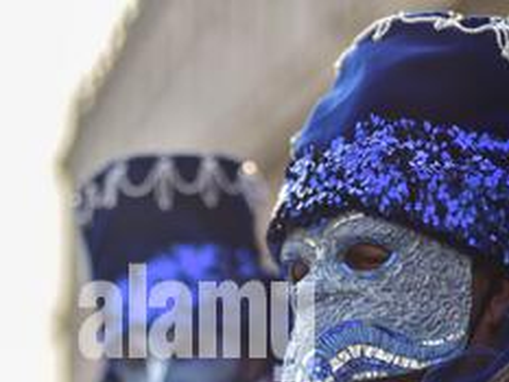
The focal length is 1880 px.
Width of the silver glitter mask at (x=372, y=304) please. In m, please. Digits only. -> 0.17
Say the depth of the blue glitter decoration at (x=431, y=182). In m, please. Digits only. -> 1.69
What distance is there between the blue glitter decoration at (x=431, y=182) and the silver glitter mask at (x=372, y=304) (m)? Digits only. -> 0.13
